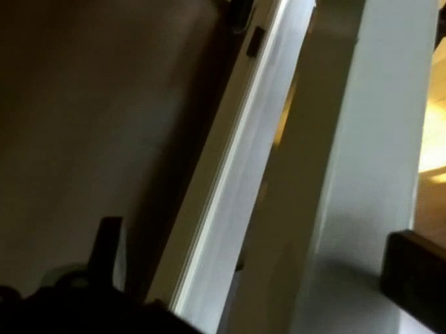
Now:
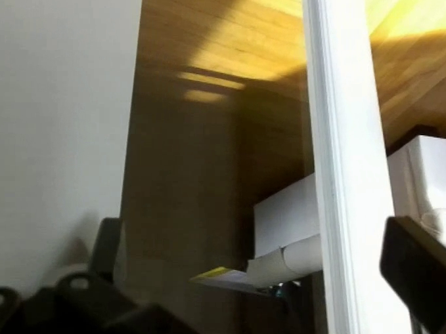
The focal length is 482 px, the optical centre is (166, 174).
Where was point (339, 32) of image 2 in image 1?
[246, 144]
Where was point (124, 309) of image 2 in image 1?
on the gripper
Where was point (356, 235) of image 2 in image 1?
hidden
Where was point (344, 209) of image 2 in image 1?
[178, 300]
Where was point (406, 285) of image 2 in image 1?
on the gripper
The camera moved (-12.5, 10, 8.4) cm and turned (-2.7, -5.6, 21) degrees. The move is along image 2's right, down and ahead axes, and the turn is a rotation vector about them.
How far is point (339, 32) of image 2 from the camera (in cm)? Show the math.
Same point in image 1: (246, 144)
Lens distortion: small
Corrected for the turn = (246, 144) rotated by (2.7, 5.6, -21) degrees = (274, 85)
Shift in x = 274 - 339 = -65 px
Pixels from centre = 274 - 166 = 108 px
Depth = (focal length · move right - pixels from centre · move ahead) / shift = (482 · (-12.5) - 108 · 8.4) / (-65) = (-6025 - 907.2) / (-65) = -6932.2 / (-65) = 106.6 cm
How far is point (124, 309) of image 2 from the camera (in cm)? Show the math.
Same point in image 1: it moves with the camera, so can't triangulate
Depth by eye ≈ 10.3 cm
